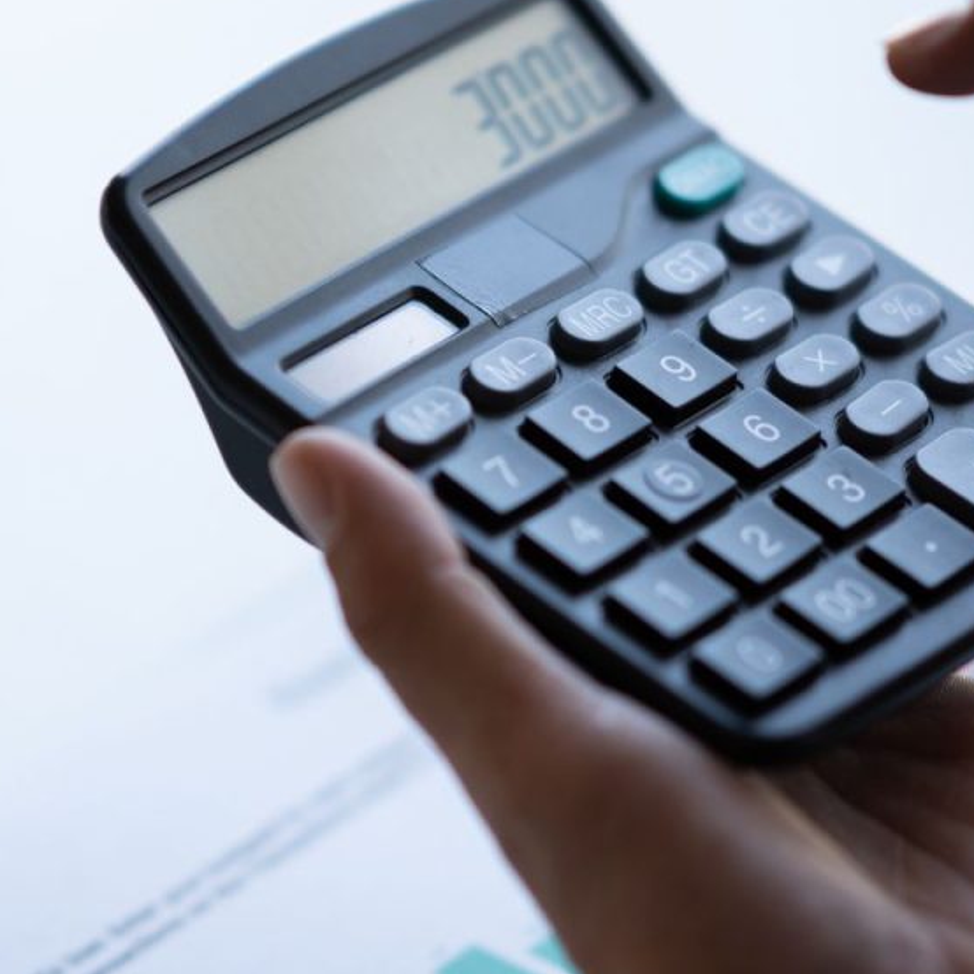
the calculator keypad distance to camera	523 millimeters
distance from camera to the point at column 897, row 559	508 millimeters
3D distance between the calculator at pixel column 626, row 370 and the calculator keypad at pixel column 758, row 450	22 millimeters
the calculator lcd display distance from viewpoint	561 millimeters
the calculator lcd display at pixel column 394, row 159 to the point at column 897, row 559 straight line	103 millimeters
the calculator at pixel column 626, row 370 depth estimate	532 millimeters
